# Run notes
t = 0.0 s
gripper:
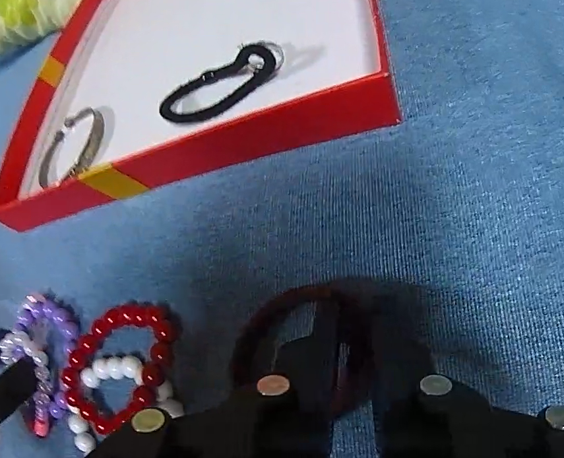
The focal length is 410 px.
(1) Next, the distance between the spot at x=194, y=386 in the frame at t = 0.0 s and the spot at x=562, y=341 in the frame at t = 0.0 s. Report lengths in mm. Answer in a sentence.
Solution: The 3D distance between the spot at x=194, y=386 in the frame at t = 0.0 s and the spot at x=562, y=341 in the frame at t = 0.0 s comes to 131 mm.
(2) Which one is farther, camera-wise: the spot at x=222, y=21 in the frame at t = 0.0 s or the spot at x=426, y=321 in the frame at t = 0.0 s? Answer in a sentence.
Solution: Checking the spot at x=222, y=21 in the frame at t = 0.0 s against the spot at x=426, y=321 in the frame at t = 0.0 s, the farther from the camera turns out to be the spot at x=222, y=21 in the frame at t = 0.0 s.
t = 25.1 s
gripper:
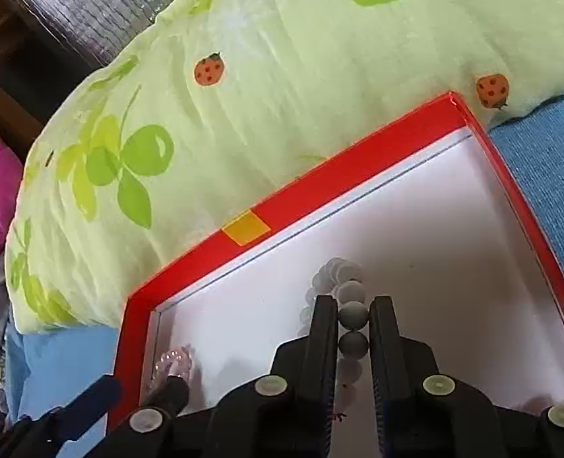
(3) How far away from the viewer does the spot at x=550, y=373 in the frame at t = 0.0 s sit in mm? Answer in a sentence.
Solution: Relative to the camera, the spot at x=550, y=373 in the frame at t = 0.0 s sits at a depth of 99 mm.
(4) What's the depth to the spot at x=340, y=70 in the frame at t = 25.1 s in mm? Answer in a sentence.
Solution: The distance from the camera to the spot at x=340, y=70 in the frame at t = 25.1 s is 171 mm.
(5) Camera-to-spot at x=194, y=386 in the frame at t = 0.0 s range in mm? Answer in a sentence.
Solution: Looking through the camera, the spot at x=194, y=386 in the frame at t = 0.0 s is about 147 mm away.
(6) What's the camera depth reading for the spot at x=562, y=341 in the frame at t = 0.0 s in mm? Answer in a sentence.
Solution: The distance from the camera to the spot at x=562, y=341 in the frame at t = 0.0 s is 100 mm.
